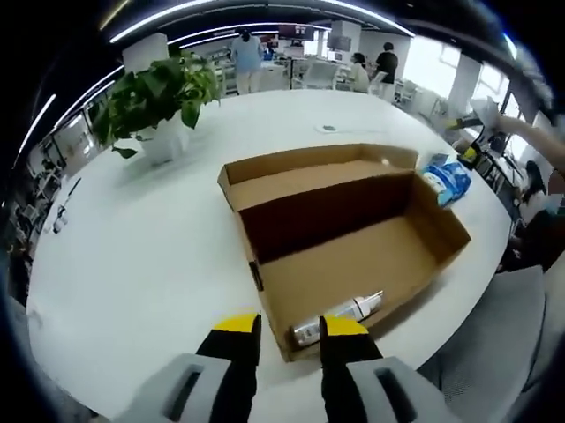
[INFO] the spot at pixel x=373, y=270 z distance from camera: 0.25 m.
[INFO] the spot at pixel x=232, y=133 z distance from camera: 0.48 m.
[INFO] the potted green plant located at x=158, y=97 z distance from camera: 0.24 m.
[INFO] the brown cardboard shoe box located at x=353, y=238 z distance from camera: 0.28 m.
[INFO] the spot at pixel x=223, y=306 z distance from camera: 0.22 m.
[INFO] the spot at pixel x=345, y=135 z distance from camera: 0.49 m.
